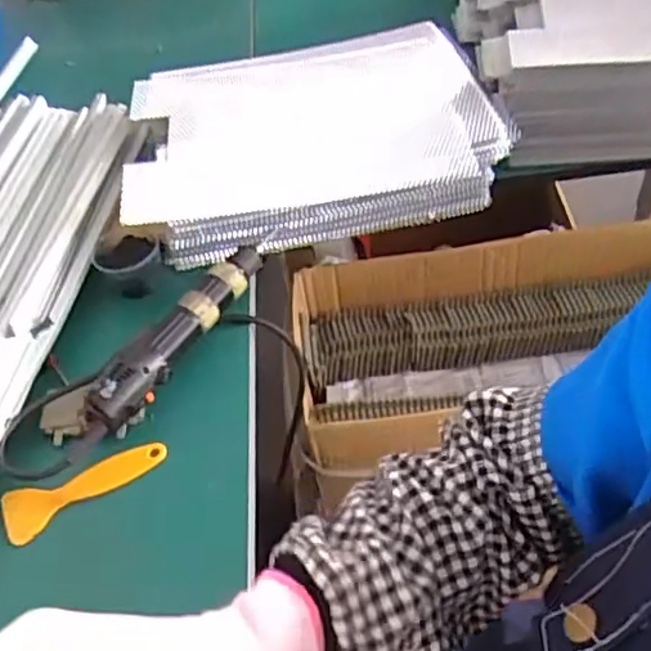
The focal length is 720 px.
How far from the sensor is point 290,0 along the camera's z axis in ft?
3.367

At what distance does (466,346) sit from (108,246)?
17.07 inches

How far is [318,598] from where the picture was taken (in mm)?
317

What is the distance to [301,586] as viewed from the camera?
32.0cm

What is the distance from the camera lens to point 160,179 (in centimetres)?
74.1

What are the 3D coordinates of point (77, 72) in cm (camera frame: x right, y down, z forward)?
(-36.3, -37.0, 107.3)

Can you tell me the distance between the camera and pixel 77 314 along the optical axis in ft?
2.284

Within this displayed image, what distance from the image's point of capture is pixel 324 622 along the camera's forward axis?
0.313 metres

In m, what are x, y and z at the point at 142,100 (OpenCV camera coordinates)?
(-0.196, -0.240, 0.780)

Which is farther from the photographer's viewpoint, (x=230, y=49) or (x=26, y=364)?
(x=230, y=49)

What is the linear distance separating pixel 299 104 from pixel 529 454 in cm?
53.9

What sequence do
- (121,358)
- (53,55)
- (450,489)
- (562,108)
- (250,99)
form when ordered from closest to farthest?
(450,489)
(121,358)
(562,108)
(250,99)
(53,55)

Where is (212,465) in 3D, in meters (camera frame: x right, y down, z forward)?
(-0.103, 0.128, 0.664)

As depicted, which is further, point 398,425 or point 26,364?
point 398,425

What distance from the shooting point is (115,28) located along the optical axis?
104.8 centimetres

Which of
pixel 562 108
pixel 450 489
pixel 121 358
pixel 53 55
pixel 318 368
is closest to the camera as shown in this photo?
pixel 450 489

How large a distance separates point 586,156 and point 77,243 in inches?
20.66

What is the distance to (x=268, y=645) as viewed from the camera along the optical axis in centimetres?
29.7

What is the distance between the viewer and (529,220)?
3.321 ft

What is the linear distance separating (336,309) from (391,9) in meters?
0.457

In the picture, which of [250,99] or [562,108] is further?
[250,99]

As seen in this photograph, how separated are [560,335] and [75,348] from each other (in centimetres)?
55.3

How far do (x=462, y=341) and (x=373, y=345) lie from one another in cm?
10.9
